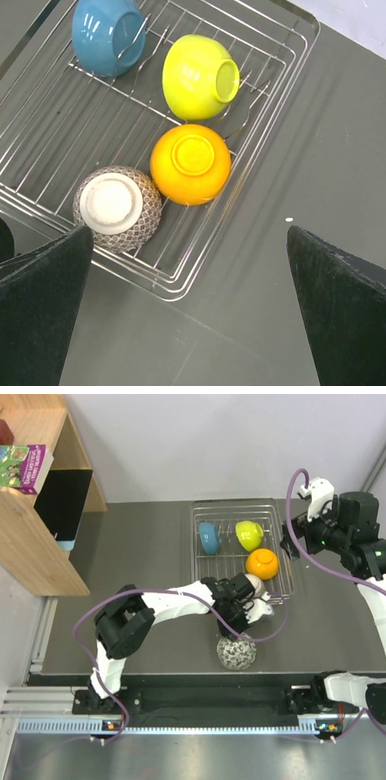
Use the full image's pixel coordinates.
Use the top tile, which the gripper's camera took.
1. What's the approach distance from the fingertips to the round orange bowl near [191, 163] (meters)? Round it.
I'd say 0.20 m.
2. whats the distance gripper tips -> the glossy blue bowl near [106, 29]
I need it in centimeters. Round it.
The glossy blue bowl near [106, 29] is 35 cm away.
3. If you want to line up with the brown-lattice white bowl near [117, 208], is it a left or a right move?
Left, no doubt.
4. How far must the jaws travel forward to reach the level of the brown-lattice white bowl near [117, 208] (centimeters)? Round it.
About 15 cm.
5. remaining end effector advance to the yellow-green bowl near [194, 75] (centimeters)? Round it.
Close to 28 cm.
